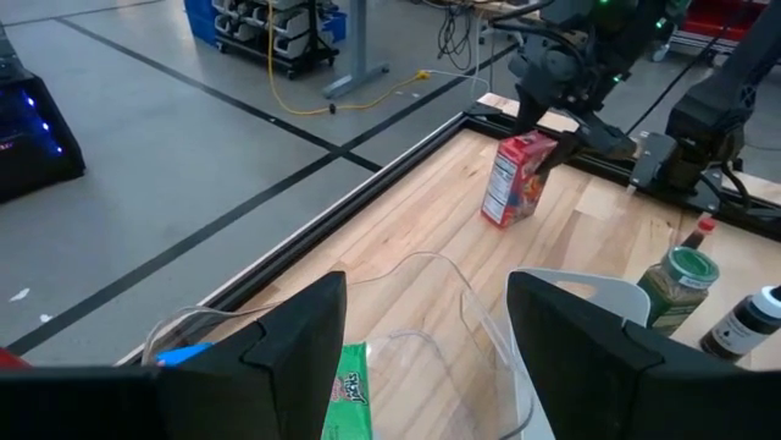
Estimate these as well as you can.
Looking at this picture, how long is the red carton at (516, 185)?
1. 129 mm 2. 33 mm 3. 16 mm 4. 65 mm
1. 129 mm
